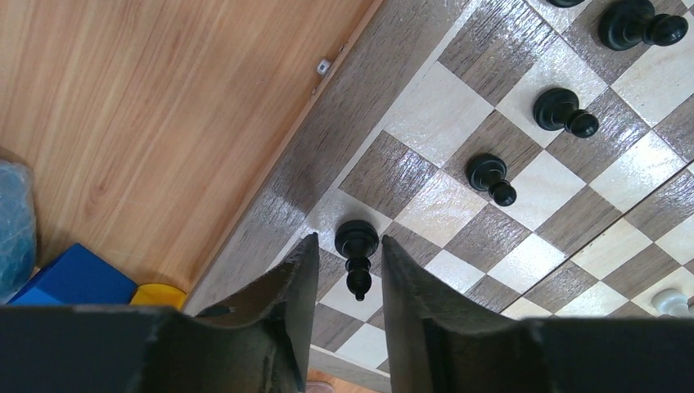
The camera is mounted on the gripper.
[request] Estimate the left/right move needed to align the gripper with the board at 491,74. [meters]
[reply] 0.051 m right
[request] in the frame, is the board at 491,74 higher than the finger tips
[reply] yes
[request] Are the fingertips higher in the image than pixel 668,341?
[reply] yes
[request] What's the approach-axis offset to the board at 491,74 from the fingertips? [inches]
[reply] approx. 1.3 in
